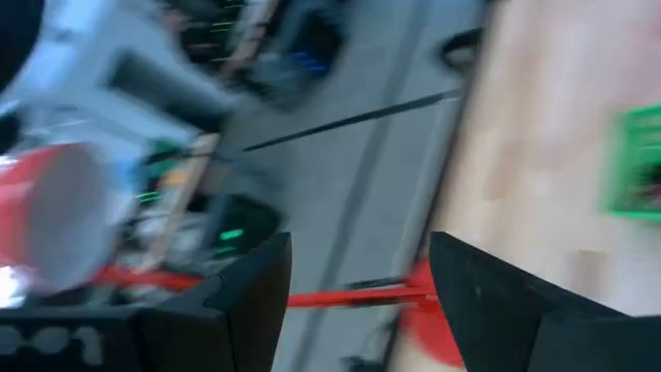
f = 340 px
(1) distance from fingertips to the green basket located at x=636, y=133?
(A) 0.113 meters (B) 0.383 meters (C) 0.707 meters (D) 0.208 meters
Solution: B
